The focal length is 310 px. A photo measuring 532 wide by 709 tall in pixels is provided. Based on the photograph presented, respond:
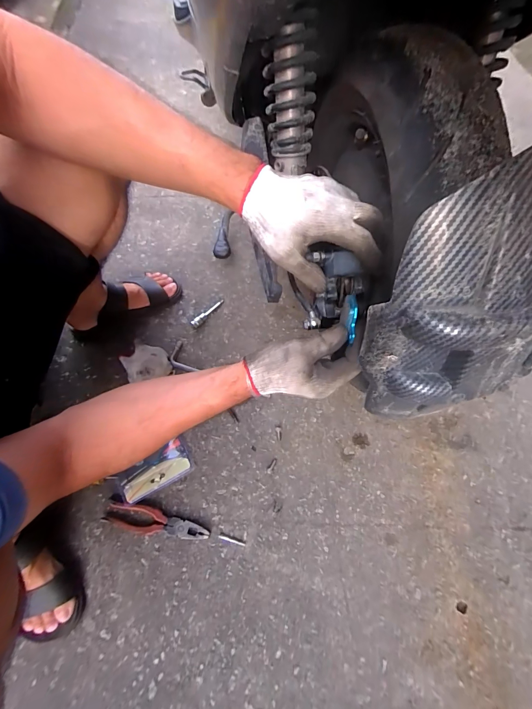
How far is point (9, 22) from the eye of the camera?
0.23m

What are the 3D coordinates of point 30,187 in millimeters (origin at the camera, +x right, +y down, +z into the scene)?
(-259, -184, 335)

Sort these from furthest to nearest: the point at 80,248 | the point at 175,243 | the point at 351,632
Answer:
the point at 175,243
the point at 351,632
the point at 80,248

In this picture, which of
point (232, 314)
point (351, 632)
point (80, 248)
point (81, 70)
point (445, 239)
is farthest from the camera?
point (232, 314)

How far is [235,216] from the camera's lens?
88.0cm

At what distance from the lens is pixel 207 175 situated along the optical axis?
0.30 meters

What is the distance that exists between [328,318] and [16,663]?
737 millimetres

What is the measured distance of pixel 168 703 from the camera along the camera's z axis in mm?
482

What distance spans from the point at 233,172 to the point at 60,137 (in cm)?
15.8

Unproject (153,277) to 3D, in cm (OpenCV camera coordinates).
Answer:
(-27.3, -18.5, 73.8)

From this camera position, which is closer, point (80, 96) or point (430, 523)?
point (80, 96)

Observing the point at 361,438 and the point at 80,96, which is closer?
the point at 80,96

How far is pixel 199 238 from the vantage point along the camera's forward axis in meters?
0.84

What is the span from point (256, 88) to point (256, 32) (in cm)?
21.3

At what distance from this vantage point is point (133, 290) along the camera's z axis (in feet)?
2.27

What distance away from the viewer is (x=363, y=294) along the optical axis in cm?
35.6

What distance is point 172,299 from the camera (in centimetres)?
73.9

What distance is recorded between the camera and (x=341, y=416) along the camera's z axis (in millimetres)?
634

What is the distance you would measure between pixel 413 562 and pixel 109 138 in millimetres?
743

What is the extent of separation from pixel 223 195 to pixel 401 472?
577 millimetres

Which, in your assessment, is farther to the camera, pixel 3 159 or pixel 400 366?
pixel 3 159

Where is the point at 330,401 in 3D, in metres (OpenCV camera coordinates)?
(0.136, 0.099, 0.642)

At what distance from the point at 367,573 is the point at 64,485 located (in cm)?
50.4
